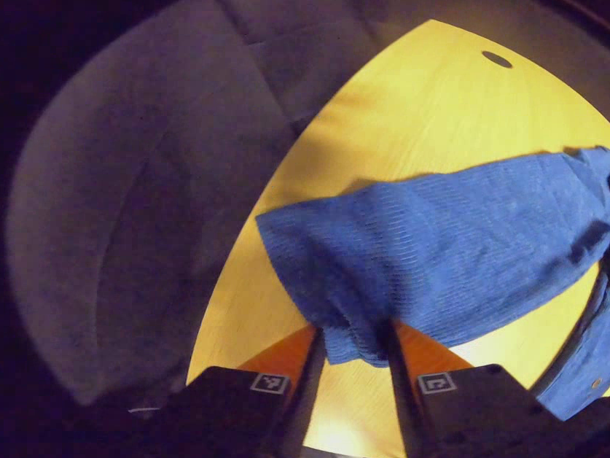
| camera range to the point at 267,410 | 2.3 in. |
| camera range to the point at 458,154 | 7.6 in. |
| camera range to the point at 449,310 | 6.0 in. |
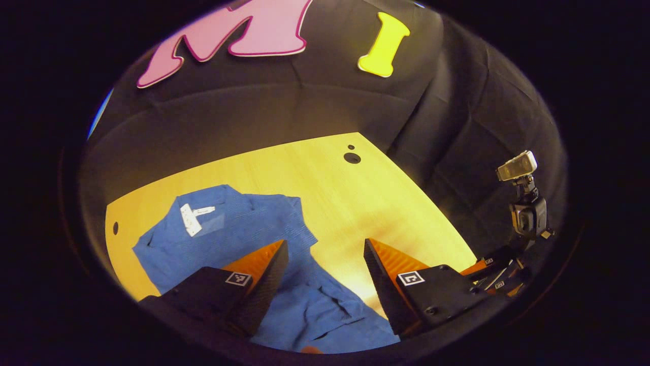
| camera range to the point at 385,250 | 4.5 in. |
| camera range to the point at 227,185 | 13.1 in. |
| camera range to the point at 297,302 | 7.9 in. |
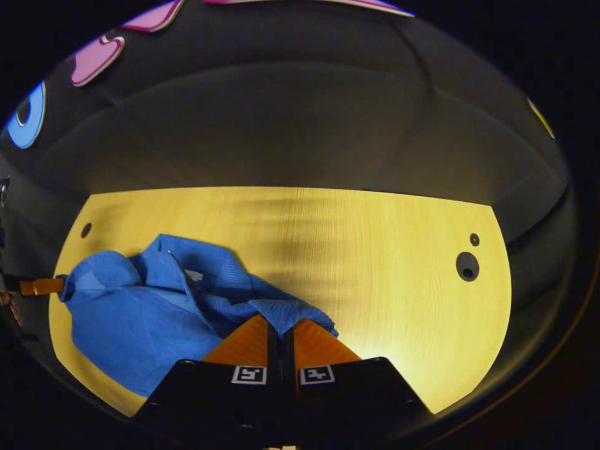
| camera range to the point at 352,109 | 6.4 in. |
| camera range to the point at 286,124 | 7.6 in. |
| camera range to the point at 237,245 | 10.7 in. |
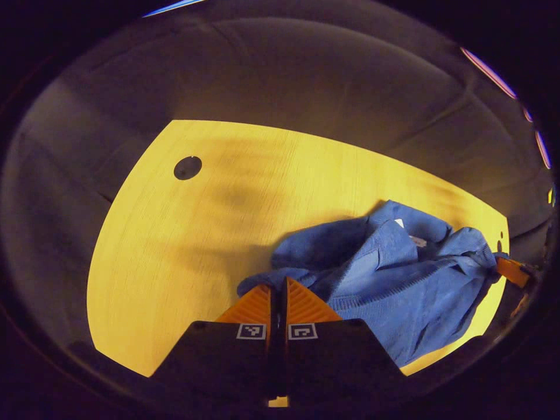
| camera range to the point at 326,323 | 2.8 in. |
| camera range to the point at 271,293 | 4.5 in. |
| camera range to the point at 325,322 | 2.9 in. |
